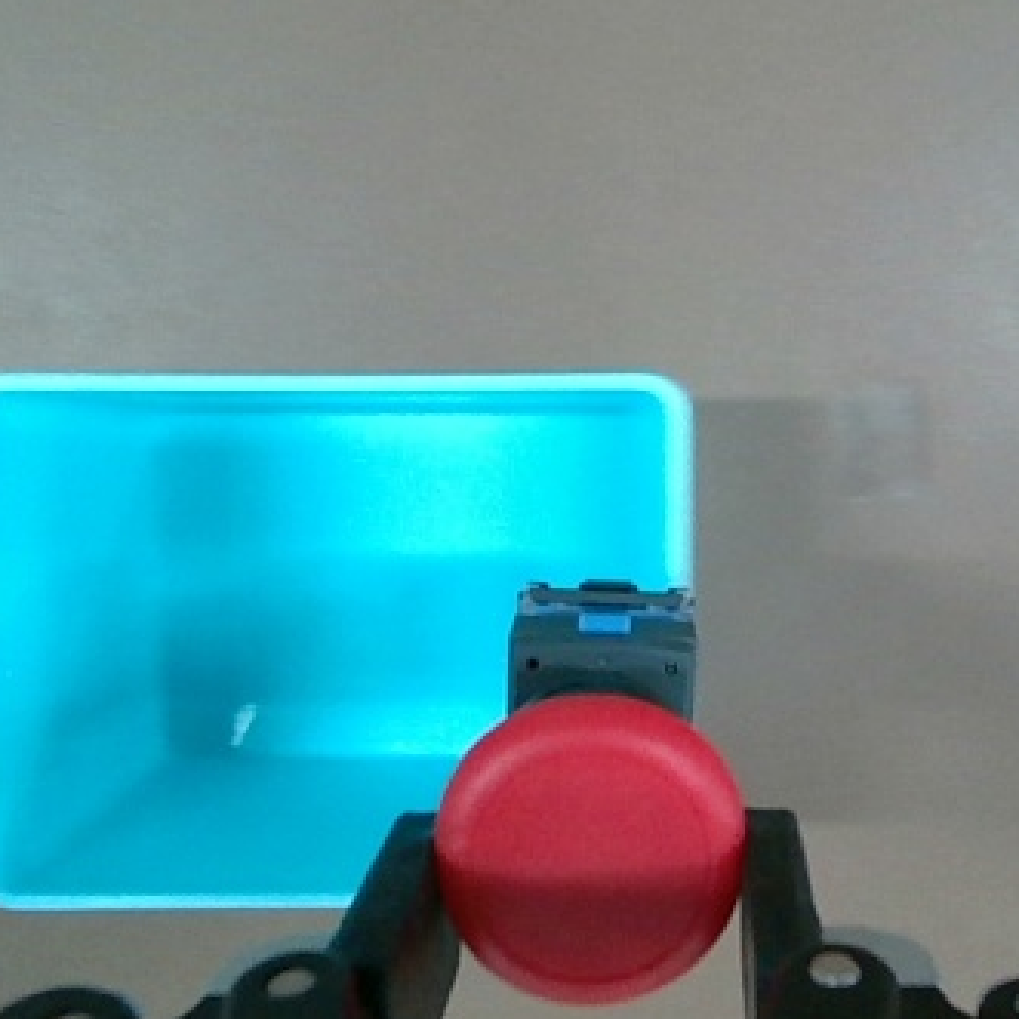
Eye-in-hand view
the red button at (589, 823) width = 0.04 metres
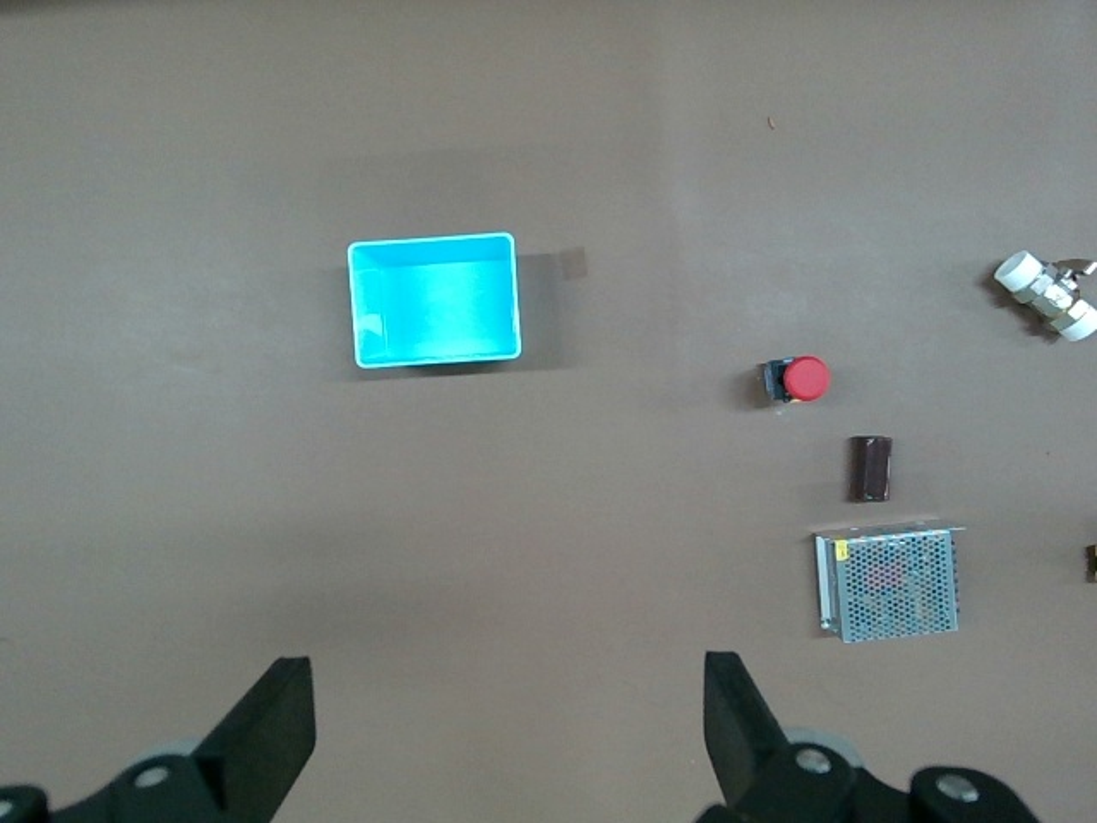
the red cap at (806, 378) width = 0.04 metres
